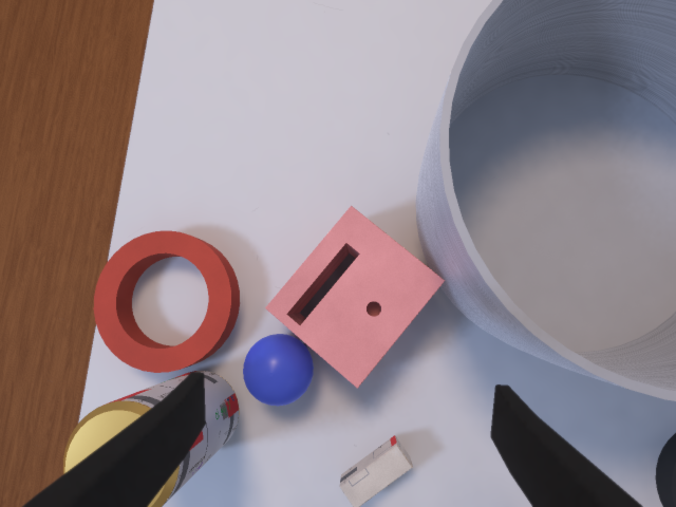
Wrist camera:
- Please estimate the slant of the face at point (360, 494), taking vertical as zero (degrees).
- 90 degrees
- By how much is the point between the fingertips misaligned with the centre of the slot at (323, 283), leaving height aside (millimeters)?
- 54 mm
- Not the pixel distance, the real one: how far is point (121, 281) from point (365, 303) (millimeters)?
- 202 mm
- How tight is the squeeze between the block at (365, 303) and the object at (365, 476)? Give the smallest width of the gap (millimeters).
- 55 mm
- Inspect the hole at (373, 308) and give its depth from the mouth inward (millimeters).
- 13 mm
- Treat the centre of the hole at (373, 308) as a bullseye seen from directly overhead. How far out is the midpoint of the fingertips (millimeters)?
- 35 mm
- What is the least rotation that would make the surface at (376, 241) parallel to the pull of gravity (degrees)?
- 90 degrees
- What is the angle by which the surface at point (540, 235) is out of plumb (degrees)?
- 90 degrees
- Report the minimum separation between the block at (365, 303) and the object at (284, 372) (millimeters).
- 7 mm
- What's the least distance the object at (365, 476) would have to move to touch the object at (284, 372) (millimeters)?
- 70 mm
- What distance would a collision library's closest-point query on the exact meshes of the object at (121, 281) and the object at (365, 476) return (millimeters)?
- 141 mm
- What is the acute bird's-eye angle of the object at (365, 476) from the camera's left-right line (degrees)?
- 36 degrees
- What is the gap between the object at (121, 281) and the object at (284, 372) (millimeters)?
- 26 mm
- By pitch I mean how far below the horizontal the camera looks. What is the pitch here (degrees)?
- 82 degrees
